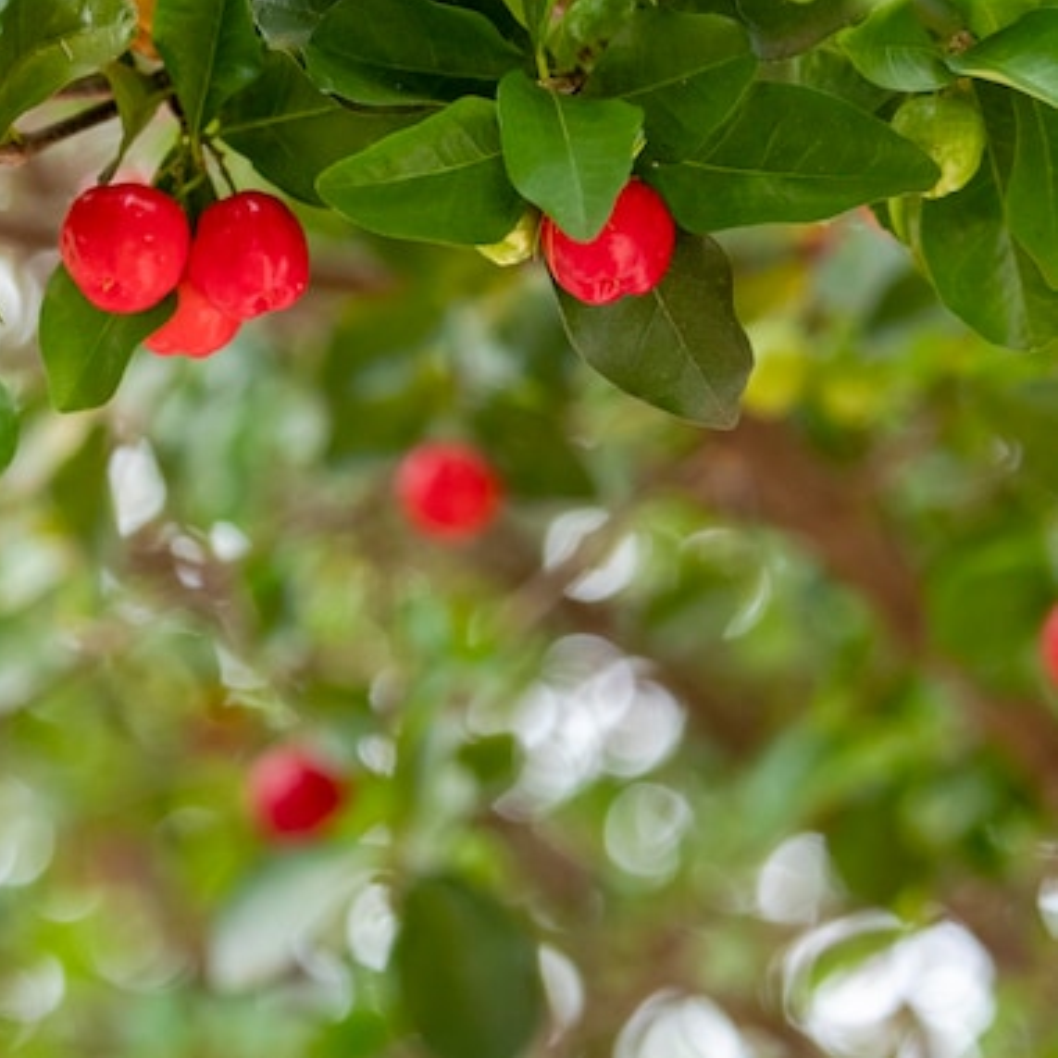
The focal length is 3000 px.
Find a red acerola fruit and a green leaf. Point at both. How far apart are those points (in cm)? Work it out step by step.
Red acerola fruit: pixel (615, 248), depth ≈ 48.4 cm
Green leaf: pixel (792, 162), depth ≈ 48.2 cm
Difference across the image ≈ 3.2 cm
Depth difference = 48.4 − 48.2 = 0.2 cm
Total distance = √(difference across the image² + depth difference²) = √(3.2² + 0.2²) = 3.2 cm
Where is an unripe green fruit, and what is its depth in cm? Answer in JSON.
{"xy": [945, 137], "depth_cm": 49.5}
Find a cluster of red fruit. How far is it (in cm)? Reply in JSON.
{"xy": [184, 262], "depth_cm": 52.2}
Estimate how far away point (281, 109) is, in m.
0.519
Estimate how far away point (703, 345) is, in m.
0.517
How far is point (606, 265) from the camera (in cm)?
48.6
